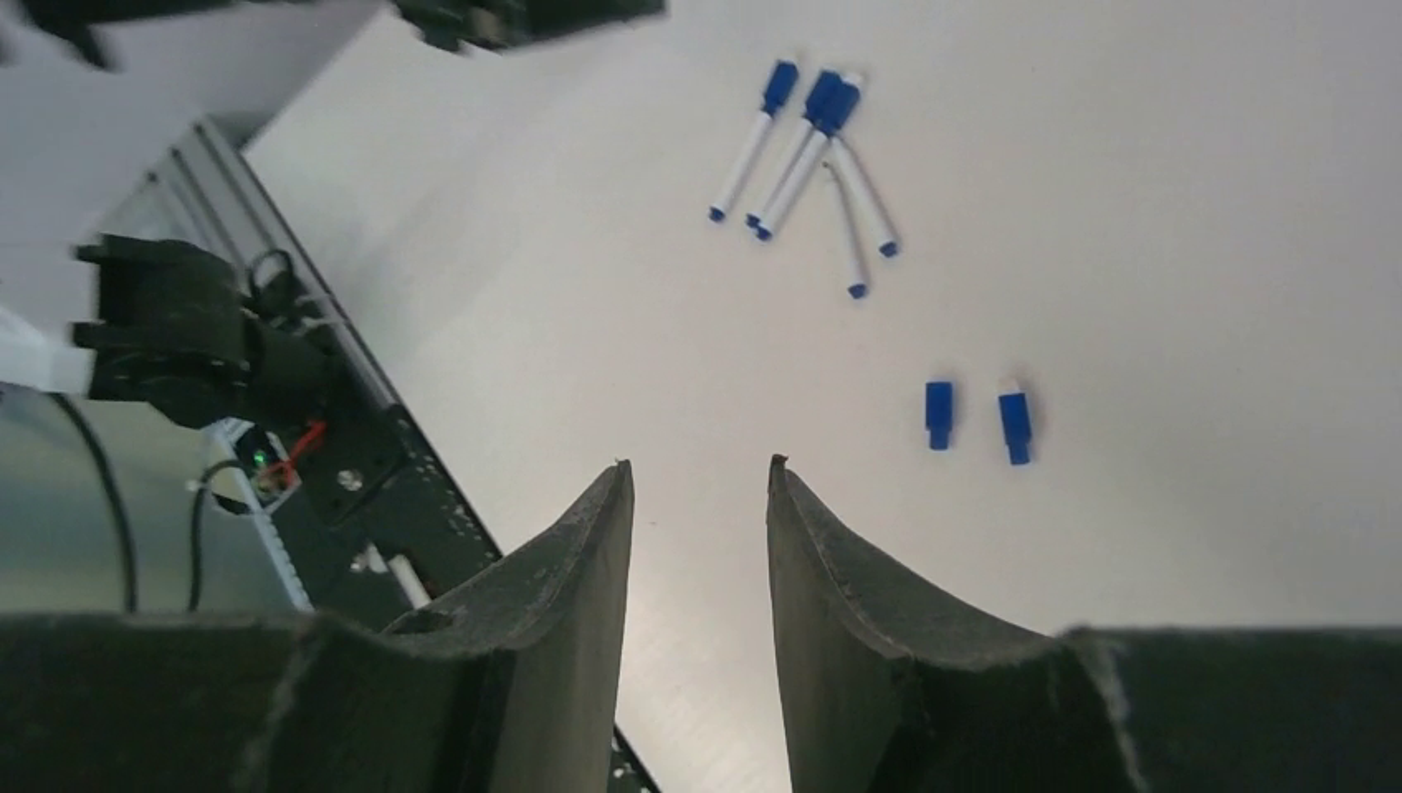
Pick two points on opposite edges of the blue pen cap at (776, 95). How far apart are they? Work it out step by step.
True size ~ 3.6 cm
Opposite edges: (769, 114), (791, 61)
Apparent size = sqrt((791 - 769)**2 + (114 - 61)**2) = 57 px
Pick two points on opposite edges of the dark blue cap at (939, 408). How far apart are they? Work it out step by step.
True size ~ 3.3 cm
Opposite edges: (939, 382), (939, 448)
Apparent size = 448 - 382 = 66 px
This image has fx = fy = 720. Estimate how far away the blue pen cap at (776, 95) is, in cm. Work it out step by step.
Distance = focal length * true size / apparent size = 720 * 3.6 / 57 = 45.5 cm
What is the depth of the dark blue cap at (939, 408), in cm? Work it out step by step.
Distance = focal length * true size / apparent size = 720 * 3.3 / 66 = 36.0 cm
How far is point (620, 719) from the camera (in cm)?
37.4
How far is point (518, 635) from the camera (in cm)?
6.7
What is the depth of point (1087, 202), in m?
0.366
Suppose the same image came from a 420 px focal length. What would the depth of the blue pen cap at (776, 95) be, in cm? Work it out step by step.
Distance = focal length * true size / apparent size = 420 * 3.6 / 57 = 26.5 cm
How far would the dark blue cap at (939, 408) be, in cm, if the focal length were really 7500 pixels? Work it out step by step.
Distance = focal length * true size / apparent size = 7500 * 3.3 / 66 = 375.0 cm
